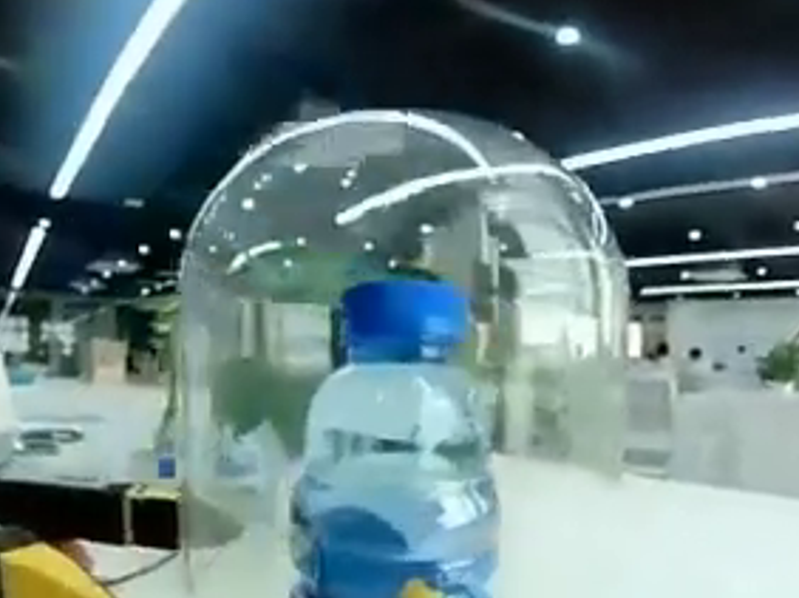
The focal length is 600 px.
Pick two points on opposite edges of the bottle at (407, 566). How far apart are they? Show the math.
Physical span: about 6.2 cm
Endpoints: (296, 566), (494, 566)
Apparent span = 494 - 296 = 198 px
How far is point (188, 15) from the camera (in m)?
2.767
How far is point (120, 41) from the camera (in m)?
2.886
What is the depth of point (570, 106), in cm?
334.9
